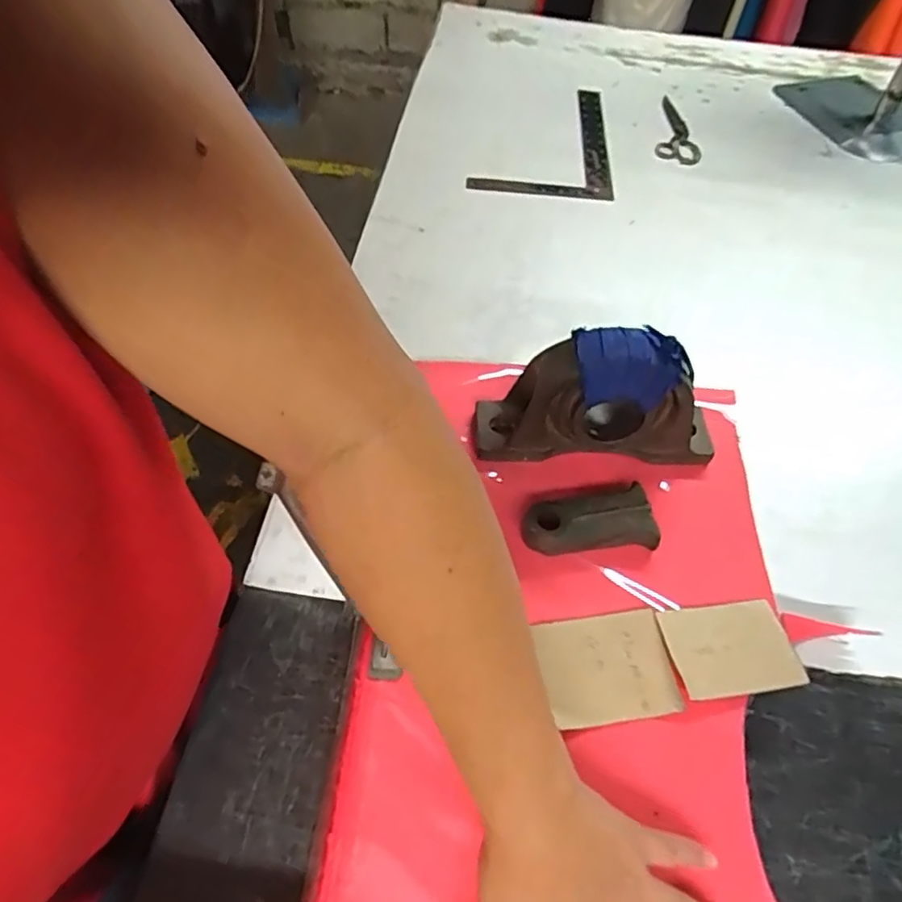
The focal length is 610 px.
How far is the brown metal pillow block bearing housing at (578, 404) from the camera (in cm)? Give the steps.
Edges: (473, 440), (710, 444)
True span: about 20.6 cm
Apparent span = sqrt((710 - 473)^2 + (444 - 440)^2) = 237 px
Distance = focal length * true span / apparent span = 610 * 20.6 / 237 = 53.0 cm
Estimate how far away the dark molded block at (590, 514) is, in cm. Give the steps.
Edges: (520, 524), (654, 517)
True span: about 11.3 cm
Apparent span = sqrt((654 - 520)^2 + (524 - 517)^2) = 134 px
Distance = focal length * true span / apparent span = 610 * 11.3 / 134 = 51.4 cm
